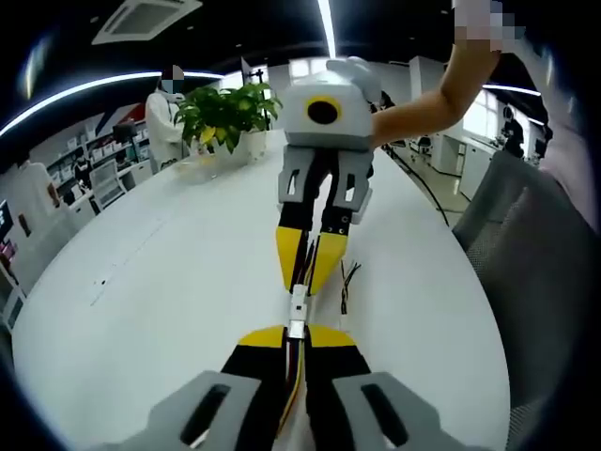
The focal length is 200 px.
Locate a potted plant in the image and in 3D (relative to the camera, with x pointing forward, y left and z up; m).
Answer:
[225,113], at (0.517, 0.232, 0.381)

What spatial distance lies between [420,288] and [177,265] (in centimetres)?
33.1

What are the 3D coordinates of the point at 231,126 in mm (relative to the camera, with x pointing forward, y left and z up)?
(539, 213, 338)

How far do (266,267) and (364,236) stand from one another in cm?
14.8

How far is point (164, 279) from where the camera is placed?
234 mm

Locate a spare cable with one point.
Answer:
(346, 282)

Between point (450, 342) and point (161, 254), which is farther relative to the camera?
point (161, 254)

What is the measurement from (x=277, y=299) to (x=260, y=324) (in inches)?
1.39

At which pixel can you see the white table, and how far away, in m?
[142, 282], 0.228 m

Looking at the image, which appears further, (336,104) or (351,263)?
(351,263)

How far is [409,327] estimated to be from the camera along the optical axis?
15.8 centimetres

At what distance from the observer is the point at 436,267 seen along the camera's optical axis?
21.5cm

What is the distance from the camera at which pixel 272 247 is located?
0.278 meters

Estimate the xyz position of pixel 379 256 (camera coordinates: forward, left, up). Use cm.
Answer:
(24.4, -10.6, -3.1)

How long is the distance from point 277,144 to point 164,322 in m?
0.985

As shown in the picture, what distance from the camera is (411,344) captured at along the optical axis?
0.143 metres

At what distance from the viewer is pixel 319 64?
4.058 meters

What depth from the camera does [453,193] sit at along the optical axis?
7.193ft

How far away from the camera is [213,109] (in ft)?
1.631

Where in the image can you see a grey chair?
(535, 282)
